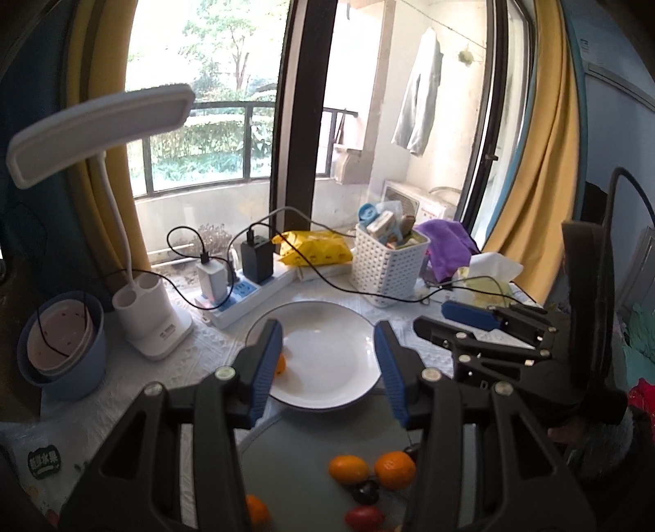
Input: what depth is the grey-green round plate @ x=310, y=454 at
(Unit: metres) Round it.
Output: 0.20 metres
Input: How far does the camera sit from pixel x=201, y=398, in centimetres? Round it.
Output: 6 centimetres
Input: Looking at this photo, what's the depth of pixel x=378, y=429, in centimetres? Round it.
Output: 23 centimetres
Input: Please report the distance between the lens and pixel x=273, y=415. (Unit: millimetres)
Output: 240 millimetres
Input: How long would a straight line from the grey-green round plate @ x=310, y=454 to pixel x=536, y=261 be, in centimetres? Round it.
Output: 112 centimetres
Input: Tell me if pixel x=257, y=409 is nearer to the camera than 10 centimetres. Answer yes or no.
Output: Yes
